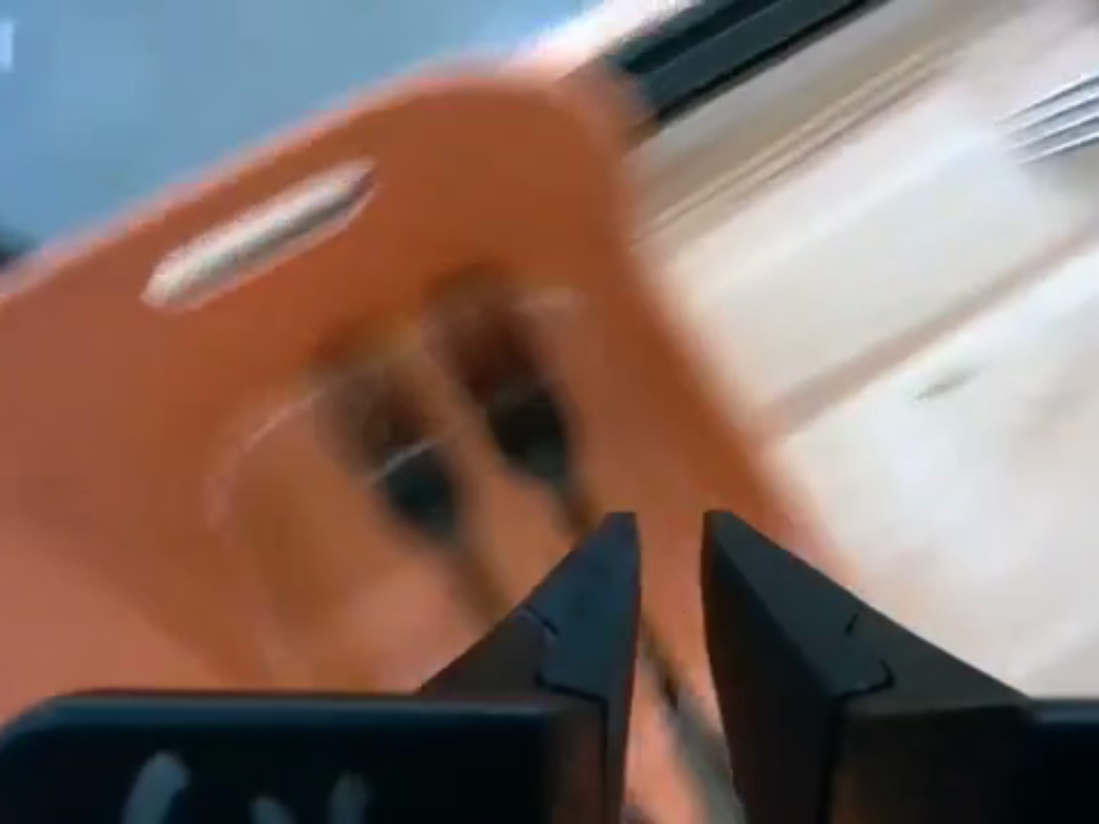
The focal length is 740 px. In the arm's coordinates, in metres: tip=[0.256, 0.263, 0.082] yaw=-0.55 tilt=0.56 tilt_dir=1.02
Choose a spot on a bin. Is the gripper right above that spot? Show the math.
Bin: at (101, 458)
Where the gripper would land: (650, 559)
Error right in the picture ≈ -0.121 m
Error up in the picture ≈ 0.021 m
Picture right, in the arm's axes = (cos(yaw), sin(yaw)) = (cos(-0.55), sin(-0.55)) = (0.853, -0.523)
Picture up, in the arm's axes = (-sin(yaw), cos(yaw)) = (0.523, 0.853)
Move = error right · picture right + error up · picture up = -0.121 · (0.853, -0.523) + 0.021 · (0.523, 0.853) = (-0.092, 0.081) m
Goal = tip + move = (0.256, 0.263) + (-0.092, 0.081) = (0.164, 0.344) m
Length of the move = √((-0.092)² + 0.081²) = 0.123 m
Lined up (within 0.02 m)? 0.123 ≥ 0.02, so no
